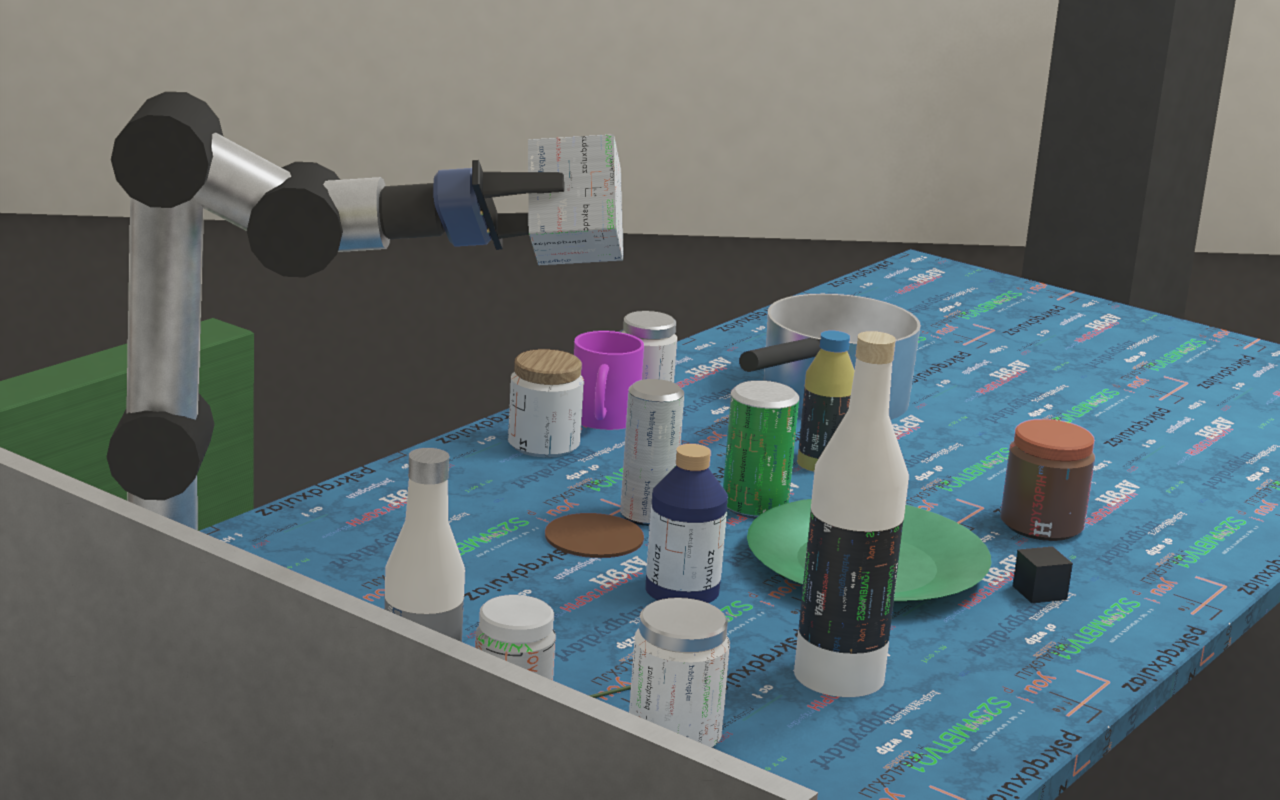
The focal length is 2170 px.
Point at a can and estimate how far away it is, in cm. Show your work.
Location: (760, 447)
Endpoints: (753, 517), (766, 381)
Apparent size = sqrt((766 - 753)^2 + (517 - 381)^2) = 137 px
True size: about 13.3 cm
Distance from the camera = focal length * true size / apparent size = 2170 * 13.3 / 137 = 210.7 cm
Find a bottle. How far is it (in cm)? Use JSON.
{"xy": [825, 397], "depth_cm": 221.2}
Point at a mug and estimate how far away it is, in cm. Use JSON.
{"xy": [607, 376], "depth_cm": 229.3}
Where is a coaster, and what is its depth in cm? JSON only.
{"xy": [594, 535], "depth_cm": 204.9}
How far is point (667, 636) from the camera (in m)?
1.646
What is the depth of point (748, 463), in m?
2.099
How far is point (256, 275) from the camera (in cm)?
517.6
